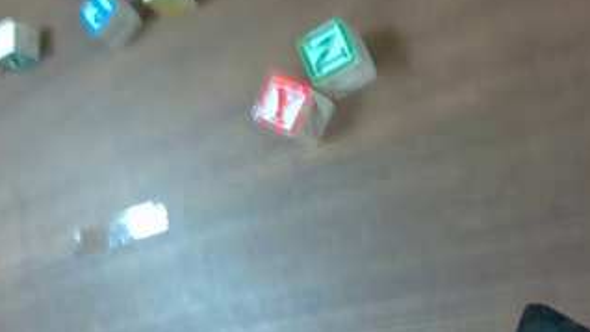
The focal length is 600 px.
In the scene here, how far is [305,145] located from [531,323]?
0.277m

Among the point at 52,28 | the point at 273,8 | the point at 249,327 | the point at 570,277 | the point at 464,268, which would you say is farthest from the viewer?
the point at 52,28

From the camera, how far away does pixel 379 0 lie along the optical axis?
364 mm

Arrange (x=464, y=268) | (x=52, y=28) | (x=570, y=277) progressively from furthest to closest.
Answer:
1. (x=52, y=28)
2. (x=464, y=268)
3. (x=570, y=277)

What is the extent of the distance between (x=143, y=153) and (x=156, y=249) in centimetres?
7.2

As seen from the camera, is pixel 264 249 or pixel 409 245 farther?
pixel 264 249

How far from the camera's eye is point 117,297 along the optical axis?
1.383 ft

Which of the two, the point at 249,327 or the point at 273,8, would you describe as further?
the point at 273,8

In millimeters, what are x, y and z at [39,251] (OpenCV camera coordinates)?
(-204, 69, 468)

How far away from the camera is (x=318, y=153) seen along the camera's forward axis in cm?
36.7

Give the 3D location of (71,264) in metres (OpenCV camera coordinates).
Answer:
(-0.171, 0.075, 0.450)

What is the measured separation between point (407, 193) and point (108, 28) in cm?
26.0

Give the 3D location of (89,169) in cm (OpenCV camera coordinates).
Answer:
(-16.1, 0.3, 45.8)

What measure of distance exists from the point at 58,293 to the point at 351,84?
27.6 centimetres

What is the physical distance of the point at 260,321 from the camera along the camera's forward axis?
367 mm

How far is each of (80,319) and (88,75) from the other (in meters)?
0.193

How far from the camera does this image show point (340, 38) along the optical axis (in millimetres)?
339

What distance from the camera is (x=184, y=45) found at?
43.3 cm

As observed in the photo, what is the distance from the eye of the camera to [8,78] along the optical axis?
532 mm

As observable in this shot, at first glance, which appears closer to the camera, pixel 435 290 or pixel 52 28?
pixel 435 290

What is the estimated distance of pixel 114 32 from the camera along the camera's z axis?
449mm

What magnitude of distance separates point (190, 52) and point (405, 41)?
0.523 ft

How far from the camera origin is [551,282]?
0.984 ft
